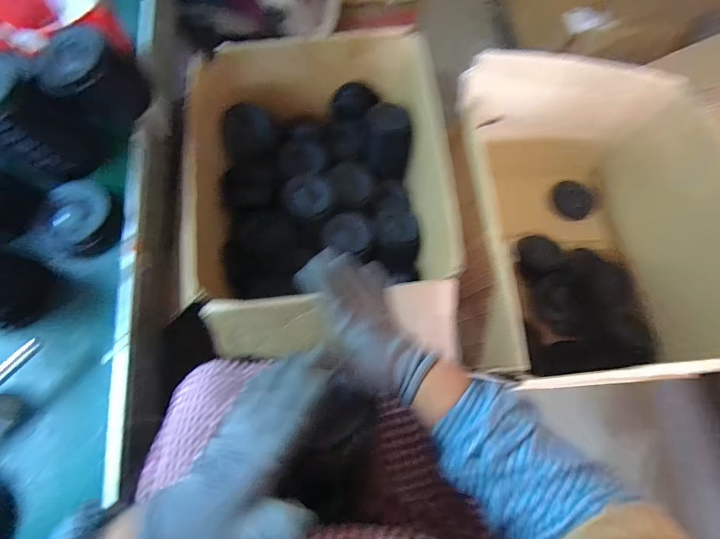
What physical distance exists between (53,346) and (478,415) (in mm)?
543

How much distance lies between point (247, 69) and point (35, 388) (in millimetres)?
734

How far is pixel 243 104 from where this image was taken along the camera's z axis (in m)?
0.841

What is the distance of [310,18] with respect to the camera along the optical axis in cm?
117.3

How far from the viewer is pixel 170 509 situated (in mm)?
245

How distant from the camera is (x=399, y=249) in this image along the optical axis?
811 mm

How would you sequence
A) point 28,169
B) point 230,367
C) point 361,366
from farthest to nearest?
point 28,169
point 230,367
point 361,366

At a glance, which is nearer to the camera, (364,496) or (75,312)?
(364,496)

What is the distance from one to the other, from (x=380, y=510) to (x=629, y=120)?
0.998m

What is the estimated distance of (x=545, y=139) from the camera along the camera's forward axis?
100.4 cm

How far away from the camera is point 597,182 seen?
95.8 centimetres

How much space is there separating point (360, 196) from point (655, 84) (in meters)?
0.696

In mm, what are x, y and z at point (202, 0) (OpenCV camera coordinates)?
(-508, -869, 1131)

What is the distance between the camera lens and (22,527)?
42.4 centimetres

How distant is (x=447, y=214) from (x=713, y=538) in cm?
141.5

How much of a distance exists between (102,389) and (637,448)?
1.430m

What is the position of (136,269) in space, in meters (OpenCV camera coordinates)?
(-0.350, 0.000, 0.547)

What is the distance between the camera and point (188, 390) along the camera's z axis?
41.4 cm

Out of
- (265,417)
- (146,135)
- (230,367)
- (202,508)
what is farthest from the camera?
(146,135)

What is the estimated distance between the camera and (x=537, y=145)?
102.4 cm

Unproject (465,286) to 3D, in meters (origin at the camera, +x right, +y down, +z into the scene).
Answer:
(0.221, 0.035, 0.730)

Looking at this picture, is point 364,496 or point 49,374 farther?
point 49,374

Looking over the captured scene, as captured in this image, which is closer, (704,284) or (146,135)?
(146,135)
